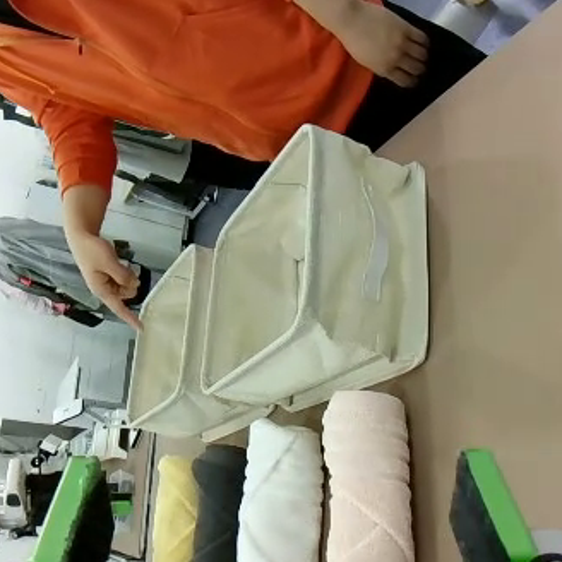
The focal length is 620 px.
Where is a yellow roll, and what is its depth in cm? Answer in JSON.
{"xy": [175, 508], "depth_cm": 93.5}
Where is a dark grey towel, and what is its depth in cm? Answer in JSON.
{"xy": [220, 466], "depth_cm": 77.7}
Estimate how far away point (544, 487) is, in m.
0.403
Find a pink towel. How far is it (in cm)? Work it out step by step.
Position in the image: (365, 439)
Edge pixels: (332, 516), (411, 517)
Size in the image = sqrt((411 - 332)^2 + (517 - 516)^2) = 79 px
Physical size: about 6.7 cm
Depth = focal length * physical size / size in the image = 620 * 6.7 / 79 = 52.6 cm
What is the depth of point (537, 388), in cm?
43.0
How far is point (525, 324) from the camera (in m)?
0.455
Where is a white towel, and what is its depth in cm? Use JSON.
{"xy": [281, 496], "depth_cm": 62.5}
